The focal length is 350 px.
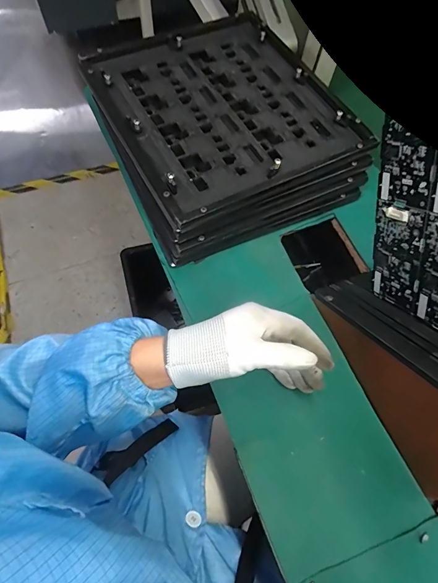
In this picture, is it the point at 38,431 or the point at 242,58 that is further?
the point at 242,58

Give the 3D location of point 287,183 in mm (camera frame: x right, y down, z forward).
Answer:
(78, -123, 395)

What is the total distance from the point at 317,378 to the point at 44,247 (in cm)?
116.6

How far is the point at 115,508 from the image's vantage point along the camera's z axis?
38.5 centimetres

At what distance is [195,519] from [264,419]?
18.0 centimetres

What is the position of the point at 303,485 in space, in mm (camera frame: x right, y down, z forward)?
(80, 183, 326)

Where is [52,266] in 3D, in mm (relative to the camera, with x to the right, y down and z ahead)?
(-576, -86, 1192)

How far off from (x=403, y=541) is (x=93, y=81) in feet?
2.010

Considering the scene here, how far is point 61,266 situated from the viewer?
47.10 inches

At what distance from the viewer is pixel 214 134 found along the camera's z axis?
0.425m

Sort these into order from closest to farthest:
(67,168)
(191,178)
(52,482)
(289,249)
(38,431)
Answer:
(52,482)
(38,431)
(191,178)
(289,249)
(67,168)

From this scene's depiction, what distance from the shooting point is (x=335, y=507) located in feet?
1.052

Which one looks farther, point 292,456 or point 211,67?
point 211,67

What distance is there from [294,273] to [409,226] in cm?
14.6

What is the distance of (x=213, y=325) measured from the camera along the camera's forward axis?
306 mm

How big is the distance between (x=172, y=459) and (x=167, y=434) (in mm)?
39

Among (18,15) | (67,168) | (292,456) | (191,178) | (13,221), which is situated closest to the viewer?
(292,456)

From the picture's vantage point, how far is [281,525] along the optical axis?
0.311 meters

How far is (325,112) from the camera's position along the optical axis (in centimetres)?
45.1

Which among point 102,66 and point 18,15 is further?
point 18,15

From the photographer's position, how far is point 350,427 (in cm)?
34.6

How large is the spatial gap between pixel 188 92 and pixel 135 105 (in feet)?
0.239

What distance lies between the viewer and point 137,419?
30.8cm
